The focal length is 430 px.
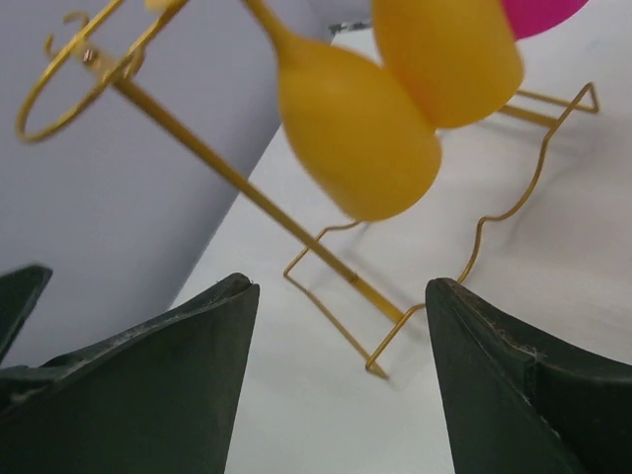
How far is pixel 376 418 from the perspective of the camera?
38.8cm

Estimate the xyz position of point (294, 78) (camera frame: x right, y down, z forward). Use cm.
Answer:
(-1.1, -8.3, 22.2)

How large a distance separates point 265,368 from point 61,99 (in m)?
0.418

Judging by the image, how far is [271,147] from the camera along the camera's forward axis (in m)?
0.708

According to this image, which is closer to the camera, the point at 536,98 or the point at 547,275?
the point at 547,275

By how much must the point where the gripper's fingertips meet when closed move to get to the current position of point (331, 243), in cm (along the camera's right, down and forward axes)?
(1.1, -1.0, 37.7)

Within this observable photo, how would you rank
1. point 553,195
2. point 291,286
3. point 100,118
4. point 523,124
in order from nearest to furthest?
point 553,195
point 523,124
point 291,286
point 100,118

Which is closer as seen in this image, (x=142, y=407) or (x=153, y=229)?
(x=142, y=407)

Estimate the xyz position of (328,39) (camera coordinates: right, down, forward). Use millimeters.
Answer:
(25, -386, 826)

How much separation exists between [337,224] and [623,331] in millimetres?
321

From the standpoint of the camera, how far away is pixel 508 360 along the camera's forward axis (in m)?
0.075

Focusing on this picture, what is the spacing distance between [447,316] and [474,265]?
31.0 cm

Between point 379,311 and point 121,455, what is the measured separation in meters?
0.387

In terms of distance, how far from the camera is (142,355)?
81 millimetres

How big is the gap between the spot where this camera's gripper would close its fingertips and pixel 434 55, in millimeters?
152

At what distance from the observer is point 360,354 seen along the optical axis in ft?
1.409

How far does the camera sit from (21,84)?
1.704 feet

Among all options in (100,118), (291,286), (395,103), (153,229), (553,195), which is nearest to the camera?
(395,103)

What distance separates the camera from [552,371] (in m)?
0.064

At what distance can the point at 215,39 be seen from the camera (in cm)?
67.1

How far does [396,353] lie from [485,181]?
0.669ft

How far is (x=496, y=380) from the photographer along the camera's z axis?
0.080 metres

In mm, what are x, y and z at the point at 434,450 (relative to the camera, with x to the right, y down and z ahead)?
(98, 178, 347)

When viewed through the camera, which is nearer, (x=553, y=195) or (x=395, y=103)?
(x=395, y=103)

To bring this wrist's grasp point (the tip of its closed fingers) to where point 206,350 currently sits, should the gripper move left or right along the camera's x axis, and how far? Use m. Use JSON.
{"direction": "left", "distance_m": 0.034}

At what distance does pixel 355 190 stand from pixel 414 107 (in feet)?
0.197

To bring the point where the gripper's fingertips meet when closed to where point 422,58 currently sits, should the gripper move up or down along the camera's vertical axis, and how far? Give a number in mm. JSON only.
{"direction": "up", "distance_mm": 116}
